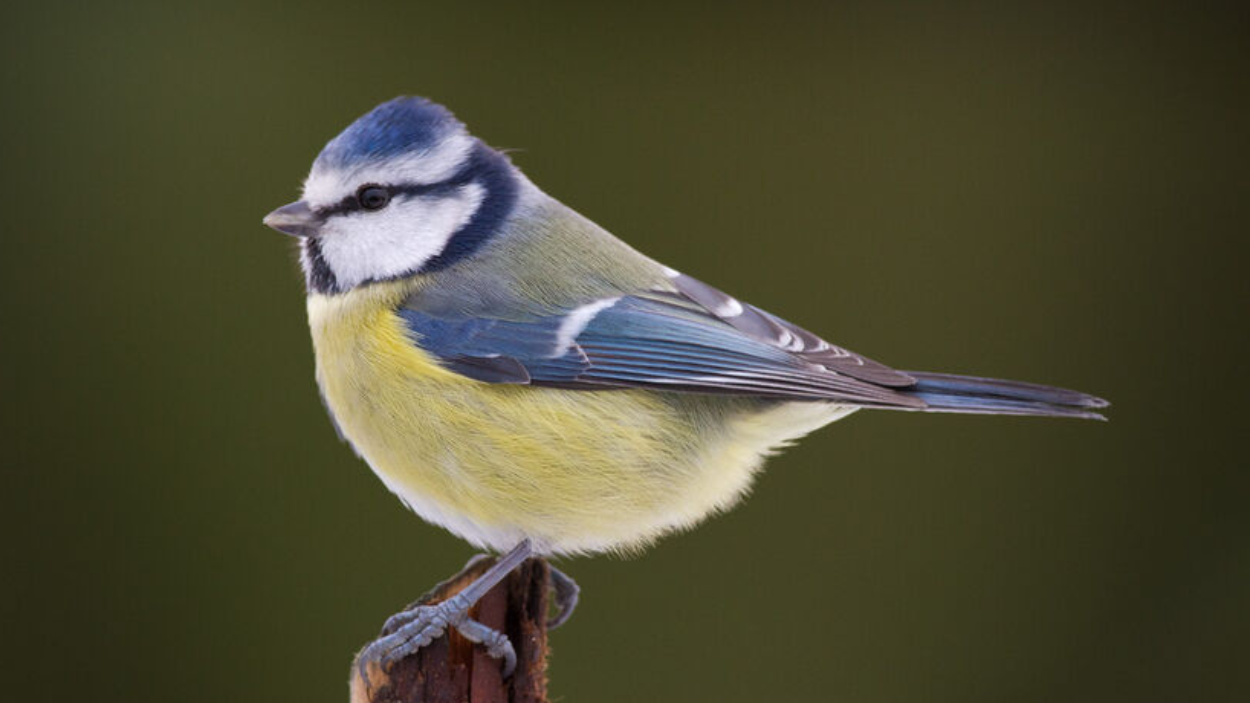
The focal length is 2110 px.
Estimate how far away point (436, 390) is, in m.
0.28
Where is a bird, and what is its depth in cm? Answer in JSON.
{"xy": [550, 366], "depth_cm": 27.8}
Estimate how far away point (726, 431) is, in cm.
28.6
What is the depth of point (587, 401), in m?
0.28
